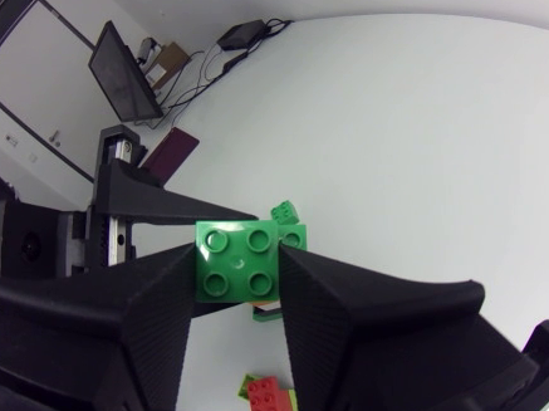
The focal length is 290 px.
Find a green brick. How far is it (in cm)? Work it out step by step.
Position in the image: (236, 244)
Edge pixels: (237, 221), (237, 301)
Apparent size = 301 - 221 = 80 px
Real size: about 3.1 cm
Depth = focal length * real size / apparent size = 290 * 3.1 / 80 = 11.2 cm
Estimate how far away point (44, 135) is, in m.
2.270
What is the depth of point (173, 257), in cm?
8.1
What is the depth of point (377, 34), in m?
0.531
